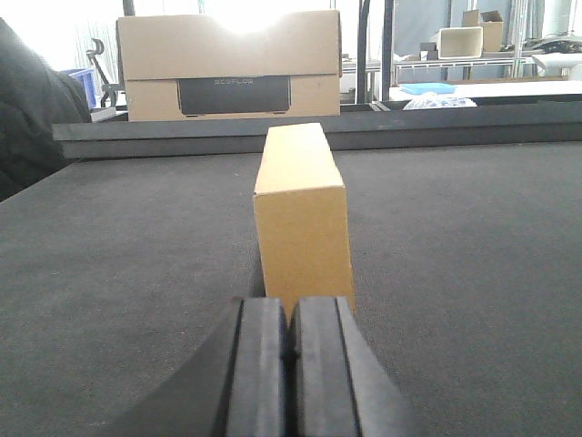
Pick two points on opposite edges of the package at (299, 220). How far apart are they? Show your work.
True span ~ 5.3 cm
Edges: (257, 225), (347, 216)
Span in pixels = sqrt((347 - 257)**2 + (225 - 216)**2) = 90 px
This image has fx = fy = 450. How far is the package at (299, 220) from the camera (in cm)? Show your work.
Distance from the camera = focal length * true span / span in pixels = 450 * 5.3 / 90 = 26.5 cm
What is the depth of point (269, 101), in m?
0.990
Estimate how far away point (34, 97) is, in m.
1.125
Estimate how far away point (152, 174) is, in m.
0.883
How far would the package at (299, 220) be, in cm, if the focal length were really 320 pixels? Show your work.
Distance from the camera = focal length * true span / span in pixels = 320 * 5.3 / 90 = 18.8 cm
